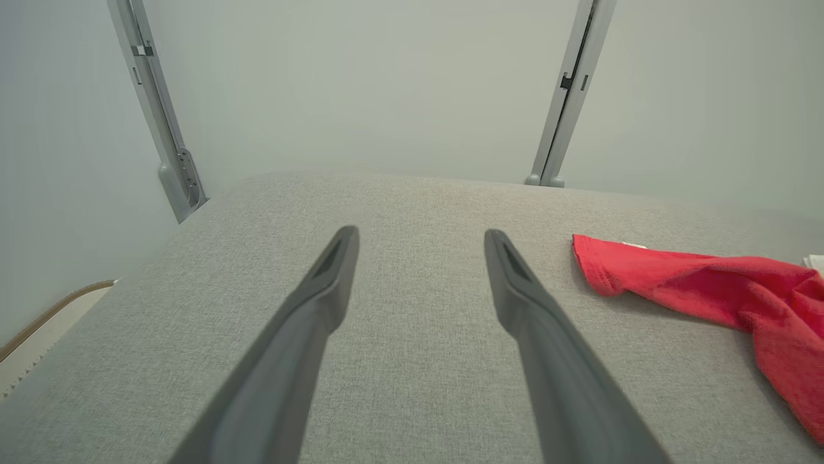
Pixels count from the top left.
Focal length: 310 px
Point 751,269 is 2.1 inches above the table.
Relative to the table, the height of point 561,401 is 6.7 inches.
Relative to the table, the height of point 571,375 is 6.7 inches.
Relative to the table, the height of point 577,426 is 6.7 inches.
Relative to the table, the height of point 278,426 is 6.5 inches.
